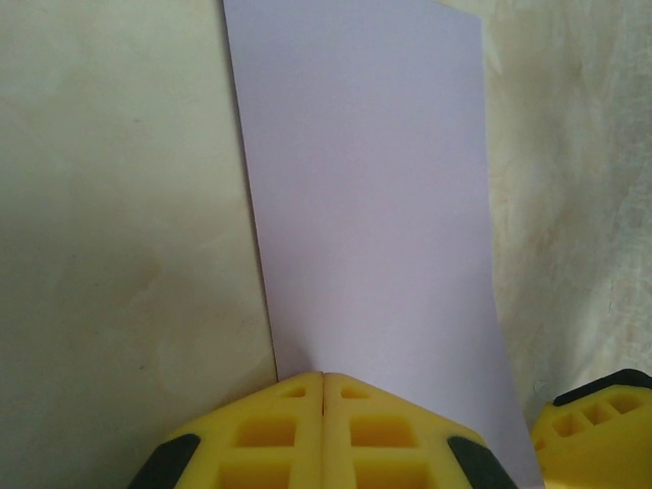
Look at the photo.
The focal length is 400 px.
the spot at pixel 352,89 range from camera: 98 millimetres
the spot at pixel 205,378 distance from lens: 78 millimetres
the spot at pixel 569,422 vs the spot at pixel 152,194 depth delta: 96 millimetres
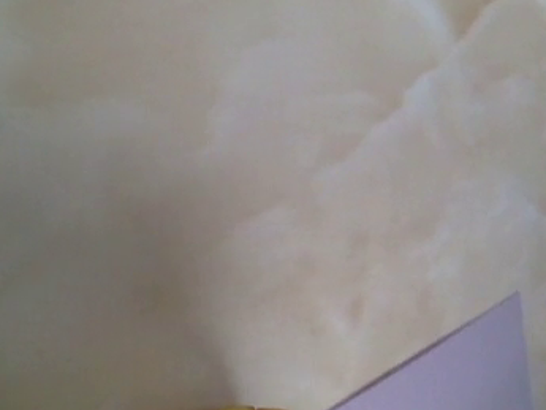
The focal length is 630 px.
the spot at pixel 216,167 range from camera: 91 millimetres
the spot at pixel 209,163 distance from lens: 91 millimetres
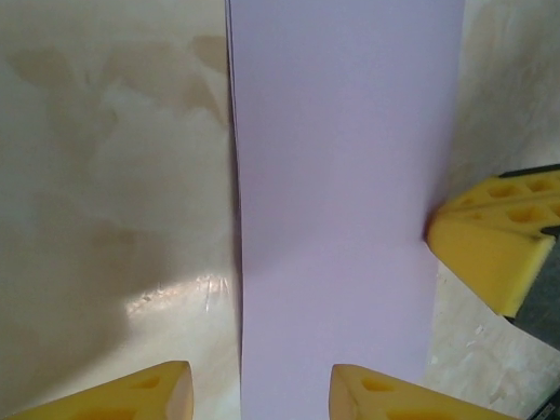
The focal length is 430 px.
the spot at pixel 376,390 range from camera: 78 millimetres
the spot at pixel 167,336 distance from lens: 107 millimetres
